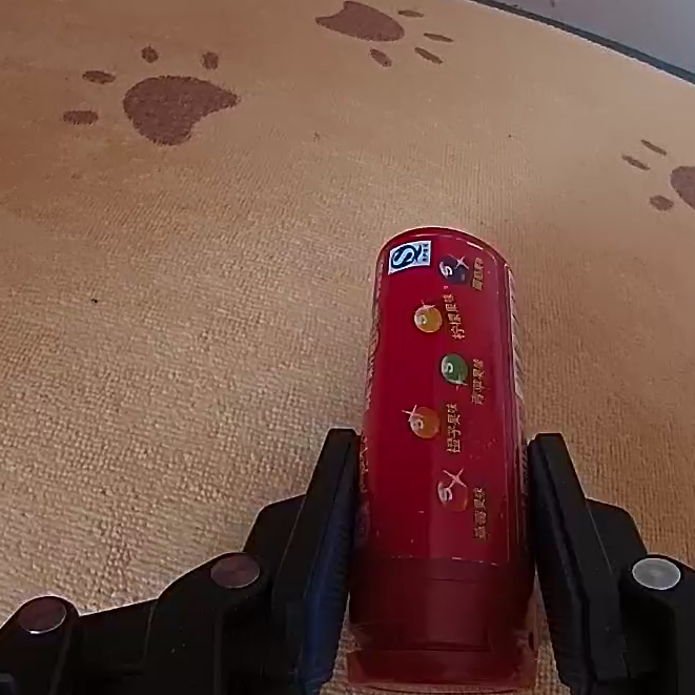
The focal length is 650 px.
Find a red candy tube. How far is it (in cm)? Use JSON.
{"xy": [443, 463], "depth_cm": 10.1}
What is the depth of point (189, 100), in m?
0.212
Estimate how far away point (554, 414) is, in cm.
16.5
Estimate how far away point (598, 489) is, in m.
0.153
